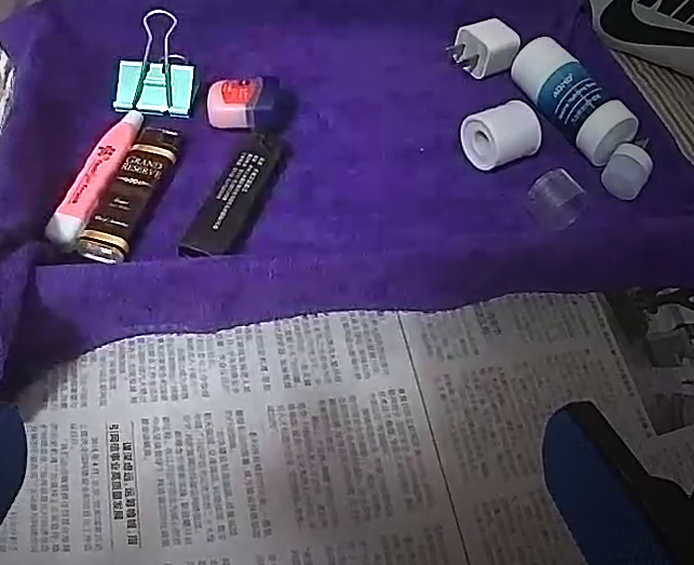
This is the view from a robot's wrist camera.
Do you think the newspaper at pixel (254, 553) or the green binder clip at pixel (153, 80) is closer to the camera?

The newspaper.

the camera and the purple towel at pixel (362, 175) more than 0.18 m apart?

Yes.

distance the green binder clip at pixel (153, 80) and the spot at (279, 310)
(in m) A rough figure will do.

Approximately 0.15 m.

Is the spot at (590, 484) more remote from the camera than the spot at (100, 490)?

No.

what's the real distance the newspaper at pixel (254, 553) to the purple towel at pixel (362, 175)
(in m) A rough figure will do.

Approximately 0.18 m.

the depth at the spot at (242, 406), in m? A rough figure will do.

Approximately 0.25 m.

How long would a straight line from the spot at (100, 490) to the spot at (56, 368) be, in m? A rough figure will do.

Approximately 0.06 m.

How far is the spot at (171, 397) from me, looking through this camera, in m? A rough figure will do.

Approximately 0.25 m.

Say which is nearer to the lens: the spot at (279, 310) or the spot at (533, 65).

The spot at (279, 310).

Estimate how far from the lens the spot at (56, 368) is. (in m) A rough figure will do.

Approximately 0.25 m.

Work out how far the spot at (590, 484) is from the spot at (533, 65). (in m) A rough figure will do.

Approximately 0.30 m.

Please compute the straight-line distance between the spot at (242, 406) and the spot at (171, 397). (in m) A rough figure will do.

Approximately 0.03 m.

